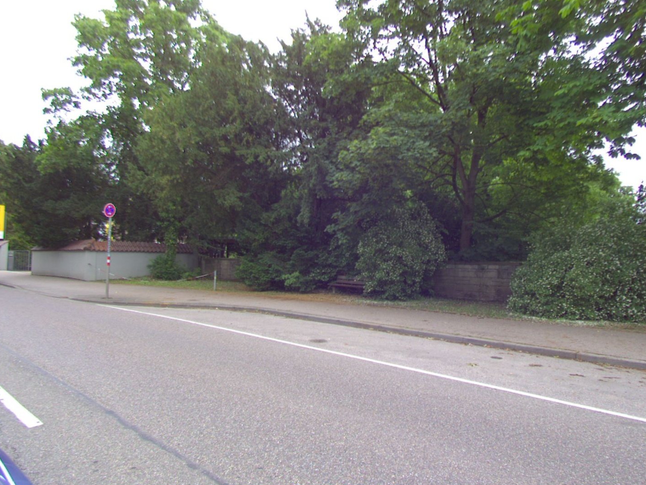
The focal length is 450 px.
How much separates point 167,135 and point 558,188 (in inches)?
548

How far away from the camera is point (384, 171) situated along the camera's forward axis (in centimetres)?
1271

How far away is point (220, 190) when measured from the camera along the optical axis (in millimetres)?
17125

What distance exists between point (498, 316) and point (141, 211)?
21.8 m

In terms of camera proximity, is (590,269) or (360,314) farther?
(360,314)

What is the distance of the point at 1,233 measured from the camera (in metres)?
38.1

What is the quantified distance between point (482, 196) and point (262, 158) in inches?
337

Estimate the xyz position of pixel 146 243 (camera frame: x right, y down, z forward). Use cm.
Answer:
(-1006, 6, 2687)

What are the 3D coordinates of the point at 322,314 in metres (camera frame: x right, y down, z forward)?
(0.01, 1.79, 11.66)

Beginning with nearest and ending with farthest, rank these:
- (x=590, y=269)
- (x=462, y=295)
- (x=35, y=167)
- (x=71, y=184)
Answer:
(x=590, y=269), (x=462, y=295), (x=35, y=167), (x=71, y=184)

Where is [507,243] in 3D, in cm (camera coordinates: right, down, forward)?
(626, 3, 1491)

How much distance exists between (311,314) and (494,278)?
6.56 m

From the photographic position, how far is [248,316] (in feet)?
39.2

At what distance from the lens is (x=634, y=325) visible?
9.57 m

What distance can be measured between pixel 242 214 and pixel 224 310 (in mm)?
6391

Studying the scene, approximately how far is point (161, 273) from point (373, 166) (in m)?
16.2

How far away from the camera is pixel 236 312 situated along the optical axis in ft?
41.3

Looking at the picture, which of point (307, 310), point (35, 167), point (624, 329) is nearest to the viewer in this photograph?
point (624, 329)

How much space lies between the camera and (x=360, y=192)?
15.1 m

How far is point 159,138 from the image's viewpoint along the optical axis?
1735 centimetres

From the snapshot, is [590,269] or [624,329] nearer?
[624,329]

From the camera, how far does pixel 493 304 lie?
539 inches
